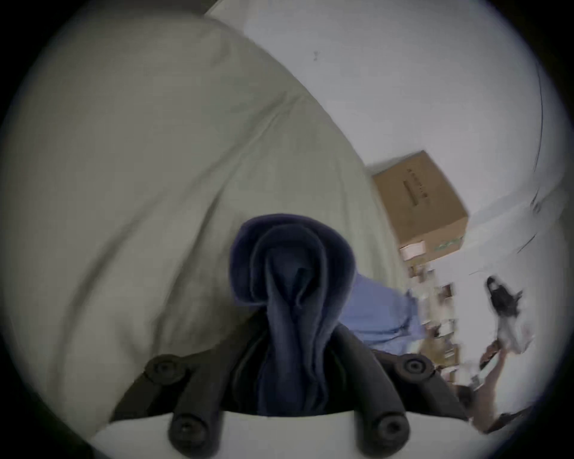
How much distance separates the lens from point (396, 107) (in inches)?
27.28

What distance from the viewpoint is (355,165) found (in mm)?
618

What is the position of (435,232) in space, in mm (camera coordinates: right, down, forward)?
(824, 11, 710)

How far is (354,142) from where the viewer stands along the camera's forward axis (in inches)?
37.44

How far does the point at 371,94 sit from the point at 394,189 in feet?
2.087

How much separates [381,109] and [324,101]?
0.348m

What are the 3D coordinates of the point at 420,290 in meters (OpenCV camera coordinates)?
(0.788, 0.359, 0.764)

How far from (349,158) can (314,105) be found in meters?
0.287

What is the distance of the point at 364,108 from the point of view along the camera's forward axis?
75.0 centimetres

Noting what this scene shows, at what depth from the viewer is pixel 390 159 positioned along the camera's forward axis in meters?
1.018

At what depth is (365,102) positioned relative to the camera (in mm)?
711

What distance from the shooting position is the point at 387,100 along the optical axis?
671 millimetres

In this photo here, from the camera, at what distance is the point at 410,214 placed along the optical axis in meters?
0.845

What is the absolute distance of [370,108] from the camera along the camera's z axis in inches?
29.09

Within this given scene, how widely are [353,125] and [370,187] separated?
432 mm

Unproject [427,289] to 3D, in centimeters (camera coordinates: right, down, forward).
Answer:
(105.8, 44.8, 94.4)

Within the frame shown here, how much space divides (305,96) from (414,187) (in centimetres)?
87.3

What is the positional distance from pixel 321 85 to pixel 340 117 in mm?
225
